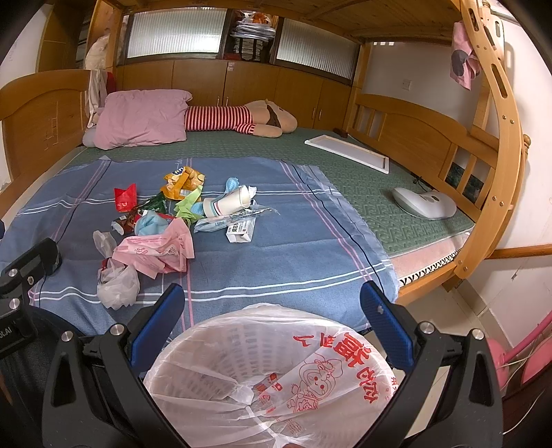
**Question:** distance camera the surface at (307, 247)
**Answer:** 42.6 centimetres.

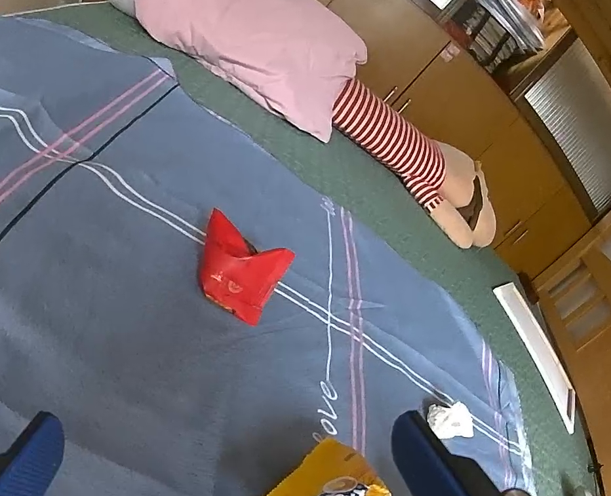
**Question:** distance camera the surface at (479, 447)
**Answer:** 45.8 centimetres.

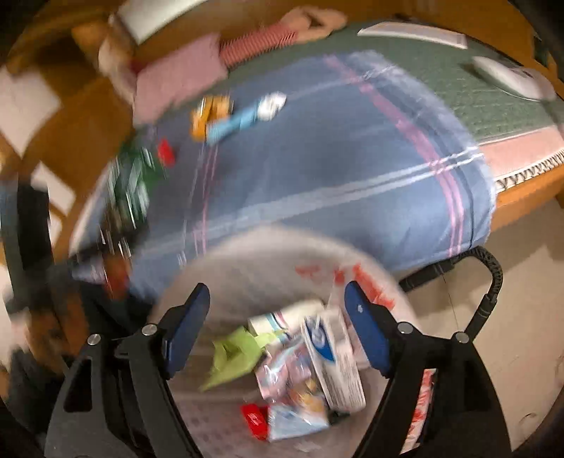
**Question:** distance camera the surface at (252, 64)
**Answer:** 75.4 centimetres.

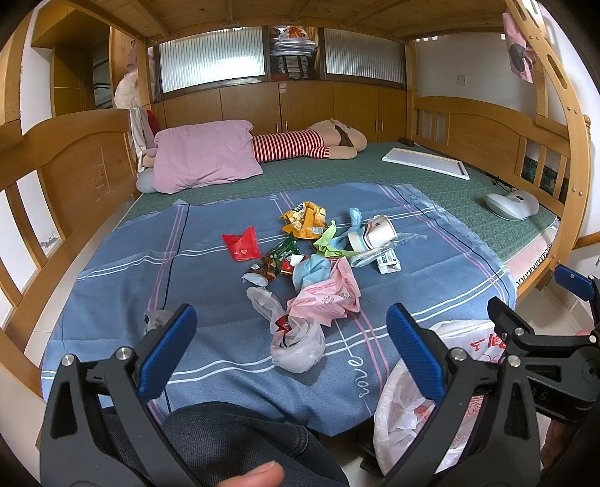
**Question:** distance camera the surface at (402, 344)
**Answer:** 8.6 centimetres.

